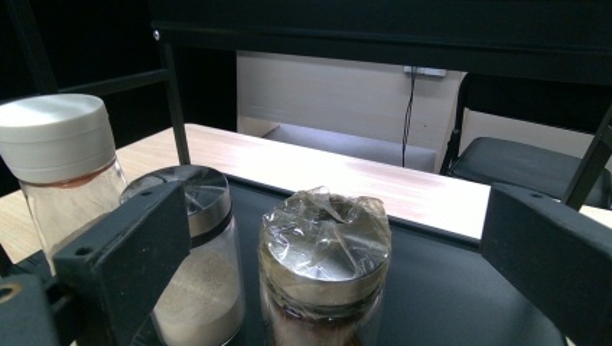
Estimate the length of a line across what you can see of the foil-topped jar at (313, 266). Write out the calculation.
Physical size ≈ 5.9 cm
Edges: (260, 265), (387, 268)
Apparent size = √((387 − 260)² + (268 − 265)²) = 127 px
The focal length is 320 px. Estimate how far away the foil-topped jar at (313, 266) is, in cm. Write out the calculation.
Distance from the camera = focal length × physical size ÷ apparent size = 320 × 5.9 ÷ 127 = 14.9 cm
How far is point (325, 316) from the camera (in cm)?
14.0
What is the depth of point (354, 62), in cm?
164.0
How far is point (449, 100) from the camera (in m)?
1.513
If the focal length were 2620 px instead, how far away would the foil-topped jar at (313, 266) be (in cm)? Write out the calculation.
Distance from the camera = focal length × physical size ÷ apparent size = 2620 × 5.9 ÷ 127 = 121.7 cm
